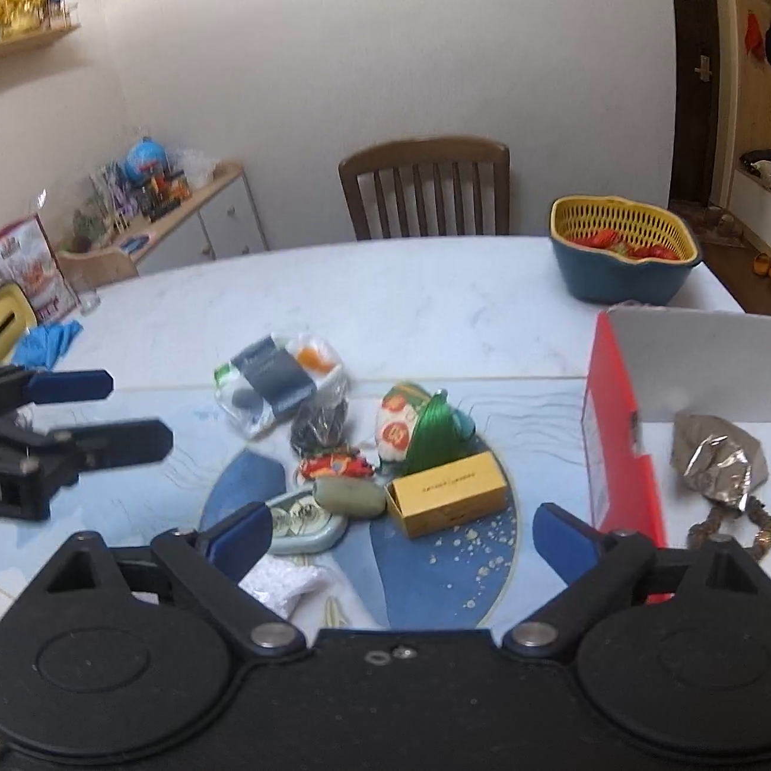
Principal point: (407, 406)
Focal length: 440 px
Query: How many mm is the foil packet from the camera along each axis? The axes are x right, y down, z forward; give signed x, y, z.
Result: [213, 35, 247]
